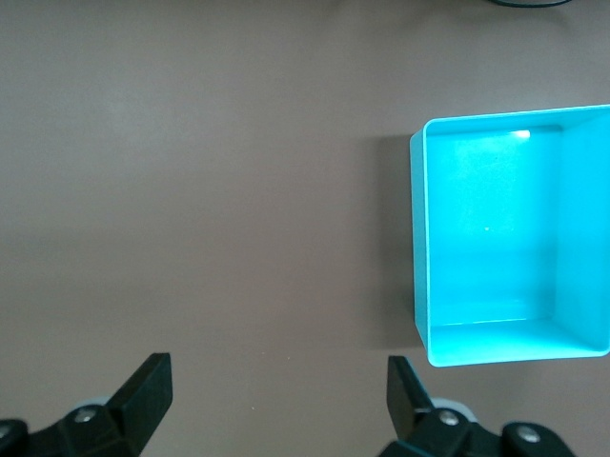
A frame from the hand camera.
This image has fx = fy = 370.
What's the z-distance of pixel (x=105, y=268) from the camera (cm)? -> 57.8cm
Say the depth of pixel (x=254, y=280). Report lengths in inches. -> 22.7in
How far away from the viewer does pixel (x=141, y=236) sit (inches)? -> 22.3in
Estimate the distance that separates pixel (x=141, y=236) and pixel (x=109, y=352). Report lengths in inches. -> 8.1in
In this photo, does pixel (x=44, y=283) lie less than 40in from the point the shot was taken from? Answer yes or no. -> yes
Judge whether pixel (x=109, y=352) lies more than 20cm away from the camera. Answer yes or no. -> yes
